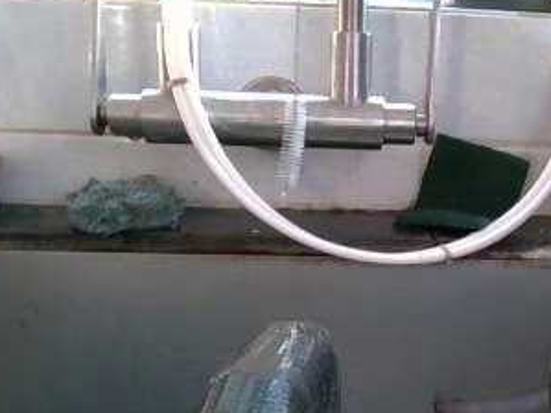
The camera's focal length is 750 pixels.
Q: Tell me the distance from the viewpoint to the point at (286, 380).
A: Depth: 0.07 m.
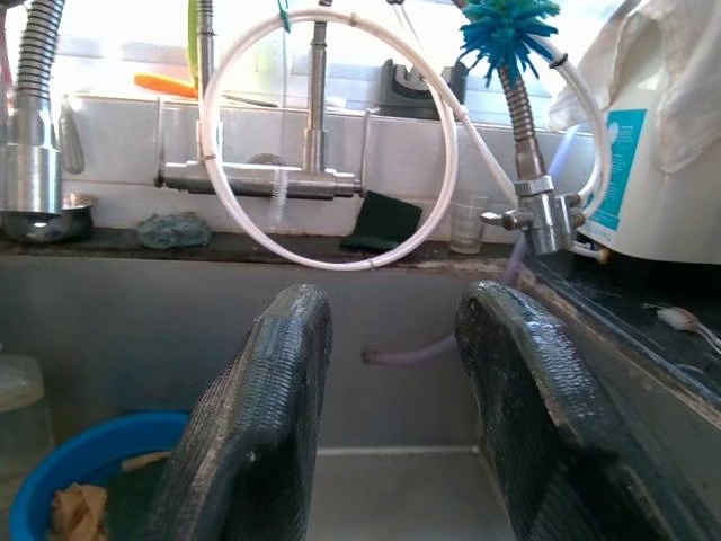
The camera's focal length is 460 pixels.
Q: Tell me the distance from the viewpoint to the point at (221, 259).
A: Depth: 0.41 m.
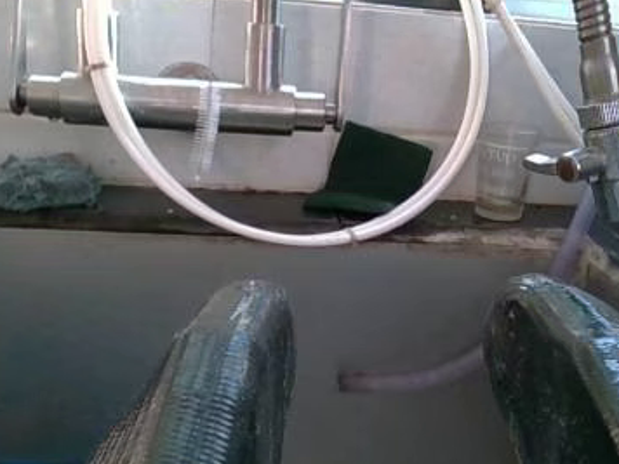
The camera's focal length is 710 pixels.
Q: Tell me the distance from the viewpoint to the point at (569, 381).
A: Depth: 0.07 m.
